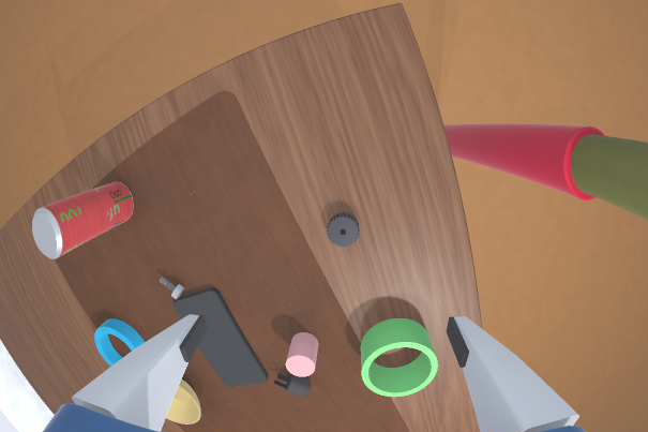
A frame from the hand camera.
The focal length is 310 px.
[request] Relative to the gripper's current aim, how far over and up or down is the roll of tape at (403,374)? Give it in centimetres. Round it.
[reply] Needs 8 centimetres right and 24 centimetres down to point at the roll of tape at (403,374).
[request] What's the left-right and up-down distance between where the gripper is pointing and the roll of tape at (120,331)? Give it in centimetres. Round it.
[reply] Translate 33 centimetres left and 20 centimetres down.
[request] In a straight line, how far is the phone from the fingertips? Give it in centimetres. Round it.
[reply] Distance is 33 centimetres.
